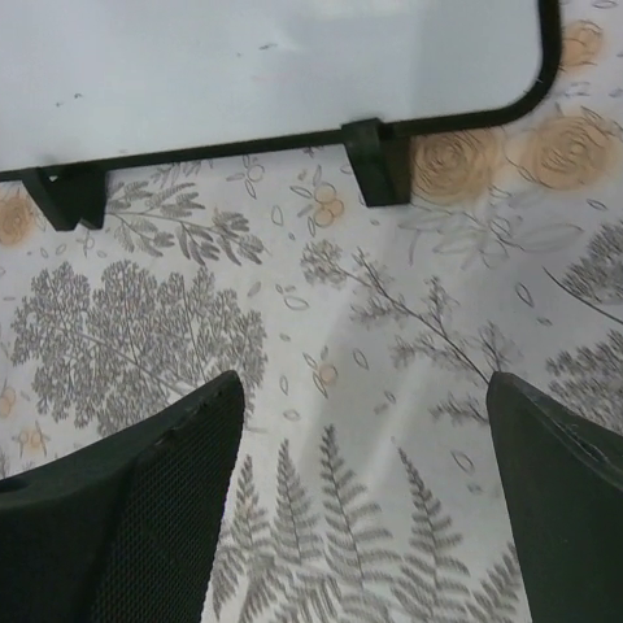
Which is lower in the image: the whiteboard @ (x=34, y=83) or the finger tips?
the finger tips

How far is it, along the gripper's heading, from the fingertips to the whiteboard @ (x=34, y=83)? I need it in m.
0.129 m

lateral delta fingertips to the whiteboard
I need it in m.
0.131 m to the left

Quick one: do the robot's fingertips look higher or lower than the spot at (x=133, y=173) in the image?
lower

